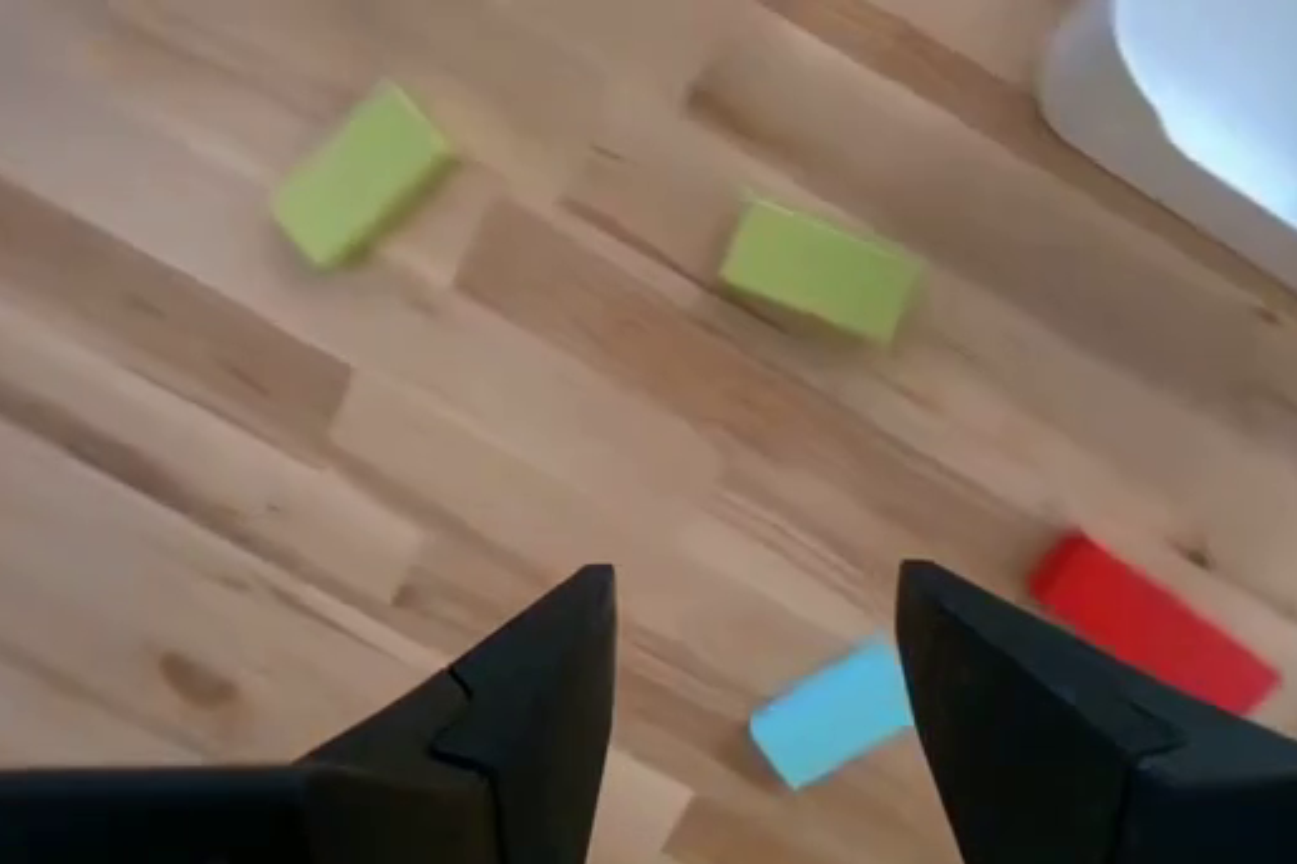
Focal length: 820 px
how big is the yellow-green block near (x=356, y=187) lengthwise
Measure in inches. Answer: Maybe 2.5 inches.
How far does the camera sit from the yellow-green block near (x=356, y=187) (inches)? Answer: Somewhere near 10.9 inches.
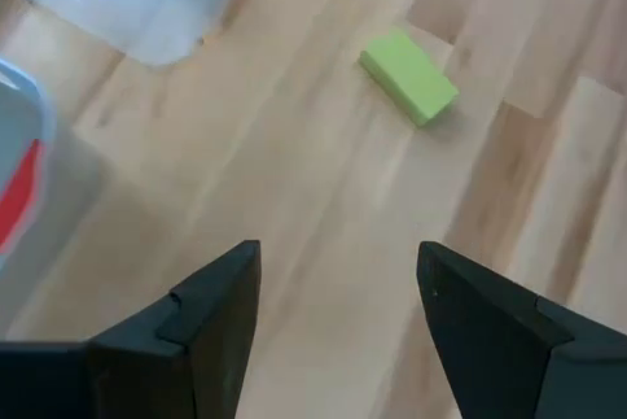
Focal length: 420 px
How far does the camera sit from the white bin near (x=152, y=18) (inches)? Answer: Somewhere near 8.1 inches.
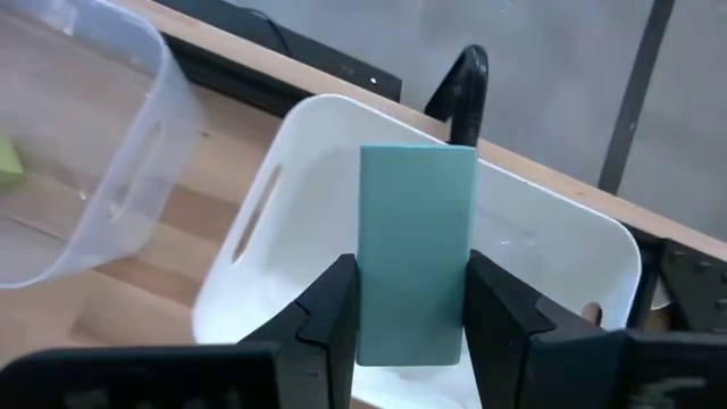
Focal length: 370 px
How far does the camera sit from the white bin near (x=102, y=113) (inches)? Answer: Somewhere near 10.0 inches.
